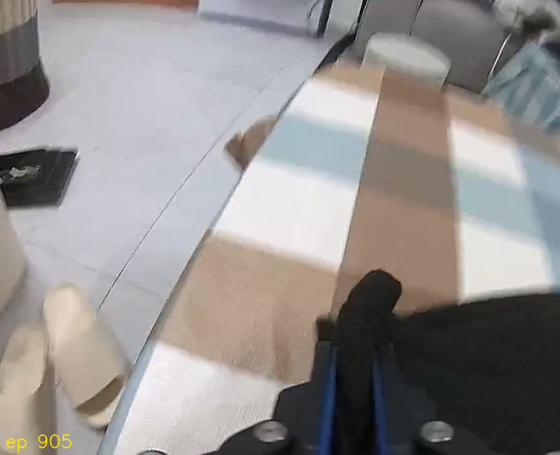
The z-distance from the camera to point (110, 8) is 2161 mm.
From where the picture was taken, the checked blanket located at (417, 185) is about 285 mm away.
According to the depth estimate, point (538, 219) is 277 mm from the camera.
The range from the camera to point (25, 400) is 557 mm.
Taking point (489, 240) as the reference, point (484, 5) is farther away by 1147 mm.
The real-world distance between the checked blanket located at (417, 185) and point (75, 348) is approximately 663 mm.
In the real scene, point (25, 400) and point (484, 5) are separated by 2058 mm, point to point.
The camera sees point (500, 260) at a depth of 240 mm.
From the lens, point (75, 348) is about 649 mm away.
